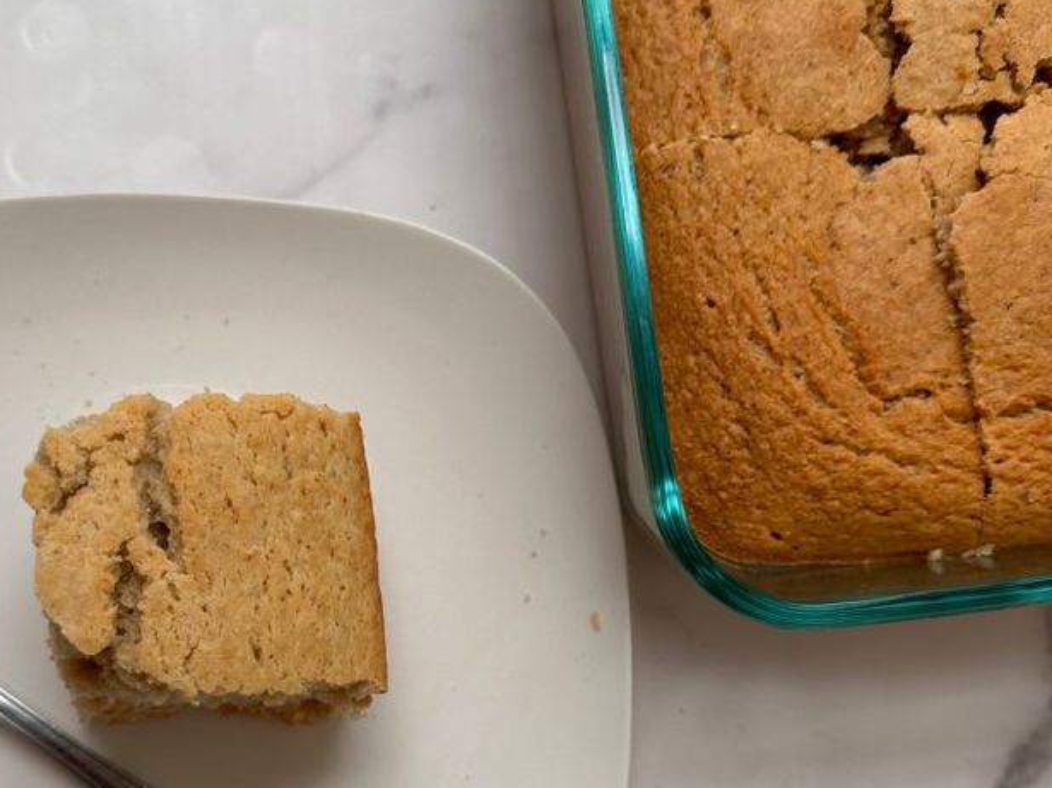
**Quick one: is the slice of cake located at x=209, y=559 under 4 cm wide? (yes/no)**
no

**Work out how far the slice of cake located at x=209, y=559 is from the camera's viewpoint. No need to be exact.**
38 cm

